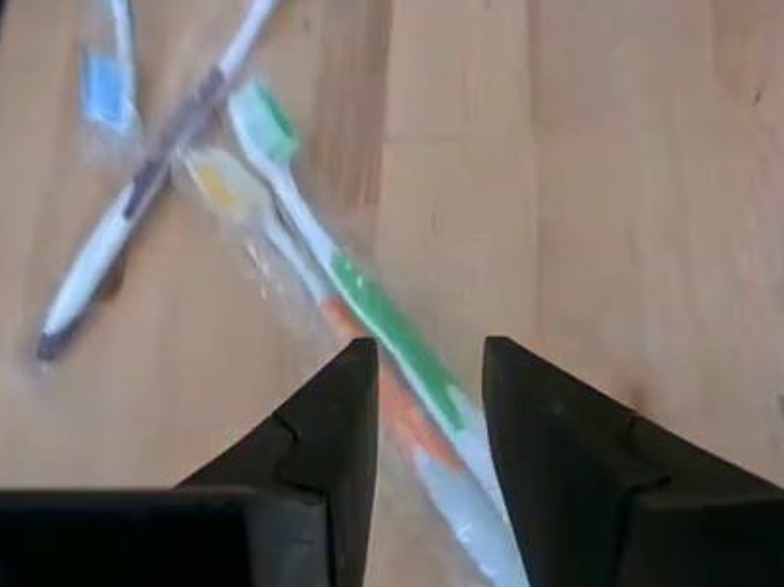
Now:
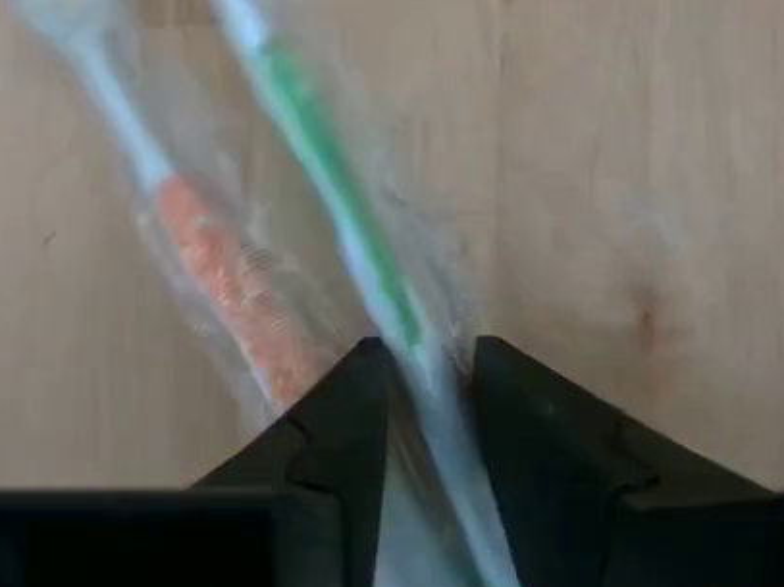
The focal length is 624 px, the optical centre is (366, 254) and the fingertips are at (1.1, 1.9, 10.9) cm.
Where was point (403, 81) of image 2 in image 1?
[473, 250]
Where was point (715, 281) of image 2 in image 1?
[687, 390]
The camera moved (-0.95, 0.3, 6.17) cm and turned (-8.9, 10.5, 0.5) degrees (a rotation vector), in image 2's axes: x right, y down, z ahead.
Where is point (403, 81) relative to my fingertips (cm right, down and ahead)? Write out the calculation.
Same point in image 1: (473, 250)
Lens distortion: small
Without the rotation = (473, 250) rotated by (8.9, -10.5, -0.5) degrees = (358, 152)
Shift in y = 152 - 81 = 71 px
Pixels from centre = 152 - 254 = -102 px
Depth = (focal length * move down - pixels from centre * move ahead) / shift = (624 * 0.3 - (-102) * 6.17) / 71 = (187.2 - (-629.34)) / 71 = 816.54 / 71 = 11.5 cm
Right of the camera = (x - centre x) * depth / focal length = (403 - 366) * 11.5 / 624 = 0.7 cm
Down from the camera = (y - centre y) * depth / focal length = (81 - 254) * 11.5 / 624 = -3.2 cm
From the fingertips = (right, down, depth) - fingertips = (0.7, -3.2, 11.5) - (1.1, 1.9, 10.9) = (-0.4, -5.1, 0.6) cm
Between the fingers? no
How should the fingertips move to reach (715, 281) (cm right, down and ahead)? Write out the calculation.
Same point in image 1: (687, 390)
Lens distortion: small
Without the rotation = (687, 390) rotated by (8.9, -10.5, -0.5) degrees = (549, 283)
Shift in x = 549 - 715 = -166 px
Pixels from centre = 549 - 366 = 183 px
Depth = (focal length * move right - pixels from centre * move ahead) / shift = (624 * (-0.95) - 183 * 6.17) / (-166) = (-592.8 - 1129.11) / (-166) = -1721.91 / (-166) = 10.4 cm
Right of the camera = (x - centre x) * depth / focal length = (715 - 366) * 10.4 / 624 = 5.8 cm
Down from the camera = (y - centre y) * depth / focal length = (281 - 254) * 10.4 / 624 = 0.5 cm
From the fingertips = (right, down, depth) - fingertips = (5.8, 0.5, 10.4) - (1.1, 1.9, 10.9) = (4.7, -1.4, -0.5) cm
Between the fingers? maybe
